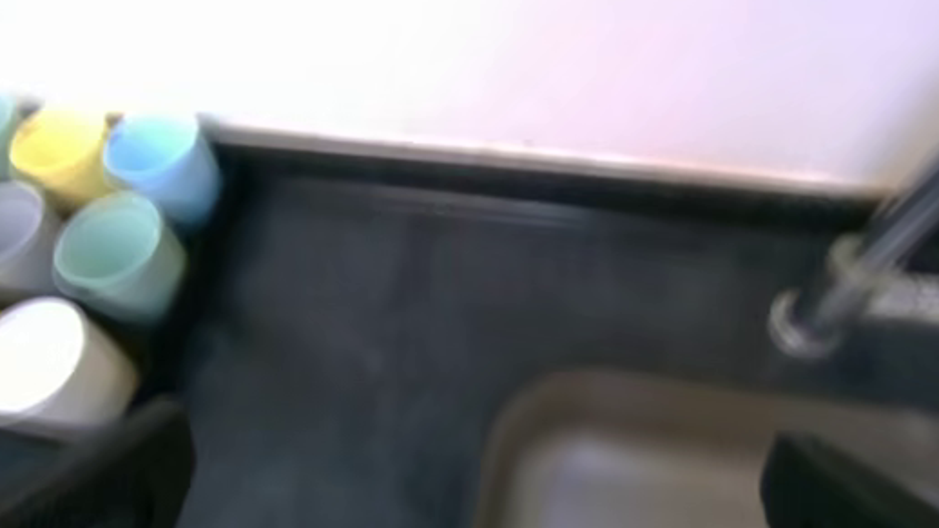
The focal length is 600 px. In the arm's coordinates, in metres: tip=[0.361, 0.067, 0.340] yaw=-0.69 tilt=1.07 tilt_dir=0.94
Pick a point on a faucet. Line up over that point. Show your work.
Faucet: at (865, 289)
Spot straight below the gripper: below the picture
Error right in the picture: about 0.206 m
Error up in the picture: about 0.144 m
Picture right, in the arm's axes = (cos(yaw), sin(yaw)) = (cos(-0.69), sin(-0.69)) = (0.771, -0.637)
Picture up, in the arm's axes = (-sin(yaw), cos(yaw)) = (0.637, 0.771)
Move = error right * picture right + error up * picture up = 0.206 * (0.771, -0.637) + 0.144 * (0.637, 0.771) = (0.251, -0.020) m
Goal = tip + move = (0.361, 0.067) + (0.251, -0.020) = (0.612, 0.047) m
Length of the move = sqrt(0.251^2 + (-0.020)^2) = 0.252 m
Lined up before moving (within 0.02 m)? 0.252 >= 0.02, so no
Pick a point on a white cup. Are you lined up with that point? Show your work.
White cup: at (48, 372)
Spot straight below the gripper: below the picture
Error right in the picture: about -0.297 m
Error up in the picture: about 0.094 m
Picture right, in the arm's axes = (cos(yaw), sin(yaw)) = (cos(-0.69), sin(-0.69)) = (0.771, -0.637)
Picture up, in the arm's axes = (-sin(yaw), cos(yaw)) = (0.637, 0.771)
Move = error right * picture right + error up * picture up = -0.297 * (0.771, -0.637) + 0.094 * (0.637, 0.771) = (-0.169, 0.262) m
Goal = tip + move = (0.361, 0.067) + (-0.169, 0.262) = (0.192, 0.329) m
Length of the move = sqrt((-0.169)^2 + 0.262^2) = 0.312 m
Lined up (within 0.02 m)? 0.312 >= 0.02, so no
